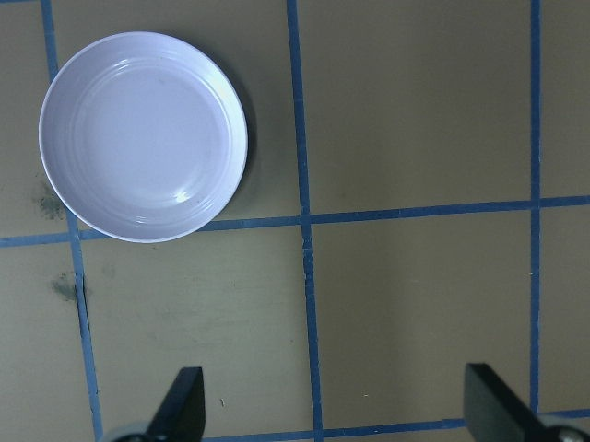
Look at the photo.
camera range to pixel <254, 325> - 45 cm
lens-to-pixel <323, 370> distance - 46 cm
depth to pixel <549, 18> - 42 cm
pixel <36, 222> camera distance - 44 cm
